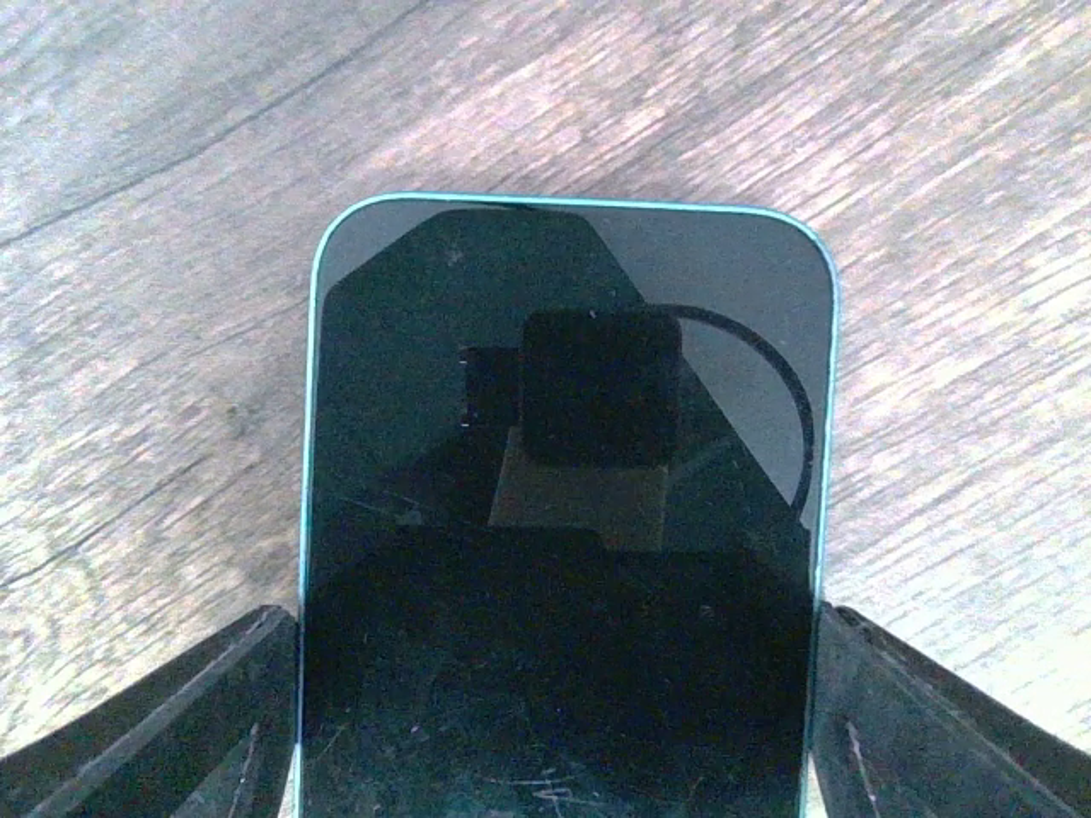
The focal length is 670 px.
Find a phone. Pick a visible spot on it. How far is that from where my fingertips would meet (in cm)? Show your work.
Where the fingertips would meet: at (553, 648), depth ≈ 9.5 cm
Phone: at (566, 450), depth ≈ 8.9 cm
Ahead = object depth - fingertip depth = 8.9 - 9.5 = -0.6 cm
Right of the fingertips ≈ 0.2 cm
Down from the fingertips ≈ -2.9 cm
Total distance = √(ahead² + right² + down²) = √((-0.6)² + 0.2² + (-2.9)²) = 3.0 cm
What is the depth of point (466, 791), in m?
0.091
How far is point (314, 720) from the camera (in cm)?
9.2
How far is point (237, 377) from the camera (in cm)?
10.1
